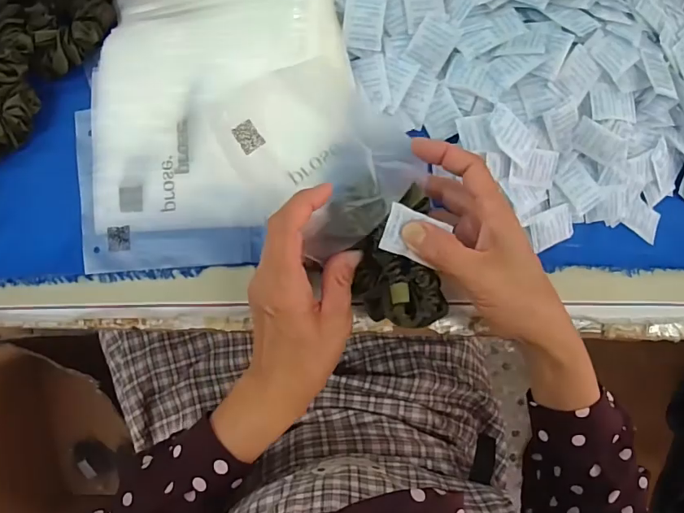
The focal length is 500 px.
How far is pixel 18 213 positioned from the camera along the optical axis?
14.60 inches

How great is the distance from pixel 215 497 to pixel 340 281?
0.591 feet

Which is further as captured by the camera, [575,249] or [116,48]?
[575,249]

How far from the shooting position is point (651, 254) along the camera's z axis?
0.42 metres

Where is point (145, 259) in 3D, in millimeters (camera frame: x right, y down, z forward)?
(-157, 0, 382)

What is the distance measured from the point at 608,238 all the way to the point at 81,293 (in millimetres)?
467

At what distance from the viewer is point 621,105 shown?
0.36 meters

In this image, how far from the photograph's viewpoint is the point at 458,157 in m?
0.34

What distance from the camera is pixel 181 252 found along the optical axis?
1.267ft

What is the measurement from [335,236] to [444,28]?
0.663ft

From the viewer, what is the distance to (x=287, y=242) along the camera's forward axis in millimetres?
305

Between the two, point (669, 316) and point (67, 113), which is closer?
point (67, 113)

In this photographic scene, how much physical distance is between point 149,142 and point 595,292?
400 mm

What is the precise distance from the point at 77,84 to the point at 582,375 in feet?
1.54

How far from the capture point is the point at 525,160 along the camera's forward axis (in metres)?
0.38

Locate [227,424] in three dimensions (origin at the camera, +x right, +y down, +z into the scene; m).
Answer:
(-0.081, 0.118, 0.334)

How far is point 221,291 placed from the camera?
38.5 cm

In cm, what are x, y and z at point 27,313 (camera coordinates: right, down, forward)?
(-27.4, 4.3, 37.1)

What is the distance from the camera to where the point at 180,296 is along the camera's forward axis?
38.3cm

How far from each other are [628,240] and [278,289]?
0.33 meters
